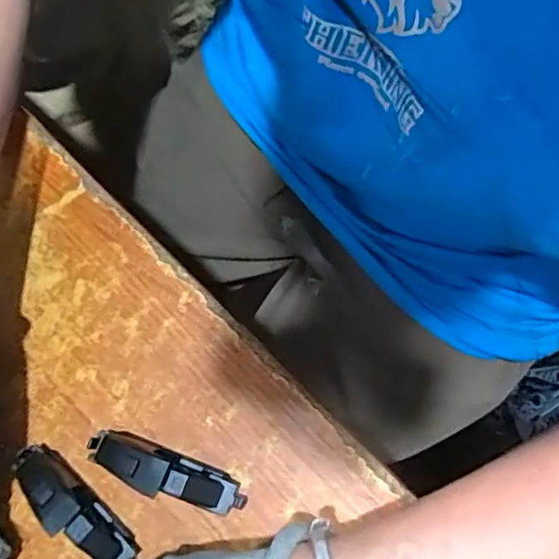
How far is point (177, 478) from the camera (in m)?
0.282
